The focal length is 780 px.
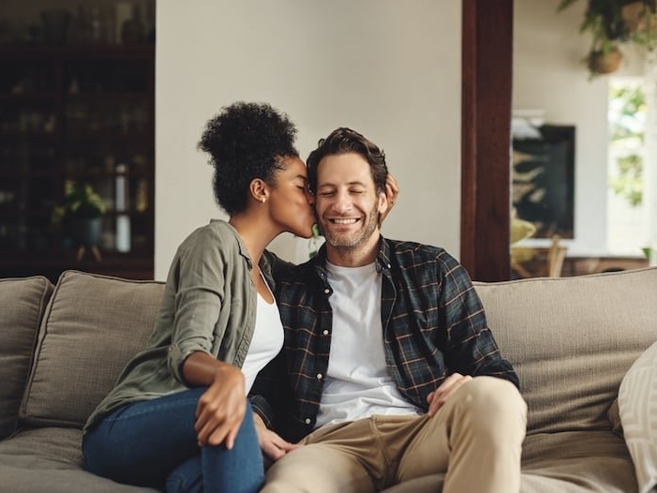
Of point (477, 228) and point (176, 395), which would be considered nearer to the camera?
point (176, 395)

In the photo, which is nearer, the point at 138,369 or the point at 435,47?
the point at 138,369

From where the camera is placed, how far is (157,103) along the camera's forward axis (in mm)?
2915

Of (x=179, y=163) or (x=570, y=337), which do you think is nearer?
(x=570, y=337)

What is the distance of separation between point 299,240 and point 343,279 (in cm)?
71

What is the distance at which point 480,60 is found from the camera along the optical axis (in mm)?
2935

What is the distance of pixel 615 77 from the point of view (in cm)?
301

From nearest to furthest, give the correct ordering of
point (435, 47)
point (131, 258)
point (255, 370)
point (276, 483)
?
point (276, 483) < point (255, 370) < point (435, 47) < point (131, 258)

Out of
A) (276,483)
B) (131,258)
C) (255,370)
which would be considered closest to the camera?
(276,483)

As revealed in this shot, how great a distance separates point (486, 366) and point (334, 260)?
478 mm

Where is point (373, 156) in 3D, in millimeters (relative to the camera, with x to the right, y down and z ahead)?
(117, -232, 2025)

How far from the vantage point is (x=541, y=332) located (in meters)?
2.07

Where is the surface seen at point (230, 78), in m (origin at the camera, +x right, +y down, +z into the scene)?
(-0.36, -0.62, 2.90)

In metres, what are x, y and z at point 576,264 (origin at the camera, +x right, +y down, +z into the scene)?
(0.97, 0.07, 3.04)

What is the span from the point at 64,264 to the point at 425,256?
3.83m

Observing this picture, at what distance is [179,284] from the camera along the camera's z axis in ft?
5.61

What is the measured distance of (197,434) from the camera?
1.47 m

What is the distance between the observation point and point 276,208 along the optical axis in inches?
75.9

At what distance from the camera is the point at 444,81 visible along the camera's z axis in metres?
2.86

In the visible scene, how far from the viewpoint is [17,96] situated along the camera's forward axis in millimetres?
5376

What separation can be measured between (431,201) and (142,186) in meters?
3.11

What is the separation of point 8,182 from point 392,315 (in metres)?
4.36

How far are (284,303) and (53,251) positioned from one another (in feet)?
12.4
